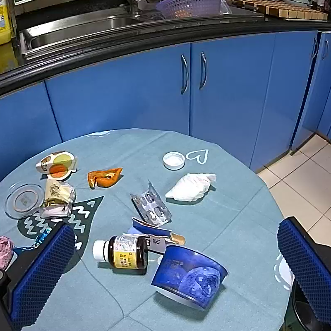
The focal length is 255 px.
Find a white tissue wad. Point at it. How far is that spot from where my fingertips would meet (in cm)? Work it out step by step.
Where the fingertips would meet: pixel (177, 219), depth ≈ 12.9 cm
White tissue wad: pixel (191, 187), depth ≈ 40.2 cm
Ahead = object depth - fingertip depth = 40.2 - 12.9 = 27.3 cm
Right of the fingertips ≈ 2.3 cm
Down from the fingertips ≈ 2.4 cm
Straight-line distance = sqrt(ahead^2 + right^2 + down^2) = sqrt(27.3^2 + 2.3^2 + 2.4^2) = 27.5 cm
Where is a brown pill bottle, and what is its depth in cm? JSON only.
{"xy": [121, 252], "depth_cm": 29.3}
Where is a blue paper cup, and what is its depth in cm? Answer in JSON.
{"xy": [189, 277], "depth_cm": 23.8}
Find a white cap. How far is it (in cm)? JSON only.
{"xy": [174, 161], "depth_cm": 47.6}
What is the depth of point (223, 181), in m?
0.443
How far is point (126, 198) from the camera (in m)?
0.417
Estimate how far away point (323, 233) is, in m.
0.975
